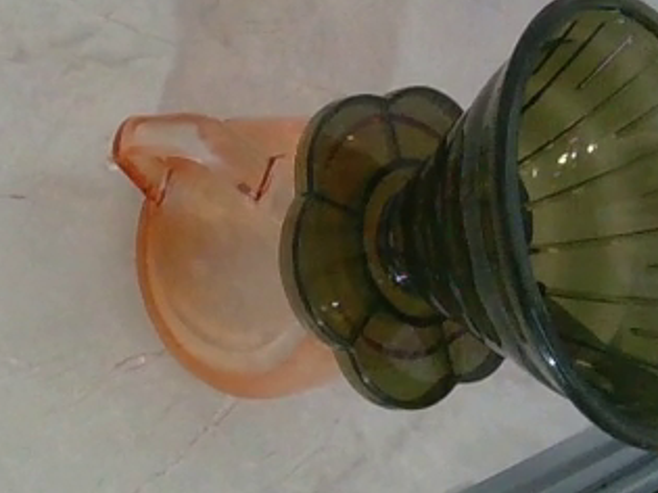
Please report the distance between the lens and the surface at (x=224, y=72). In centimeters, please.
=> 32.1 centimeters.
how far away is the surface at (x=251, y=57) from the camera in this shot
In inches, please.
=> 13.0 inches.
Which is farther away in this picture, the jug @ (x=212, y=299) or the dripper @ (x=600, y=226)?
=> The jug.
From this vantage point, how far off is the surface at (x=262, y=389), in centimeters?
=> 30.3 centimeters.
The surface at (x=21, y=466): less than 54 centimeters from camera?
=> Yep.
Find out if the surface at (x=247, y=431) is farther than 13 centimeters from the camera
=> Yep.
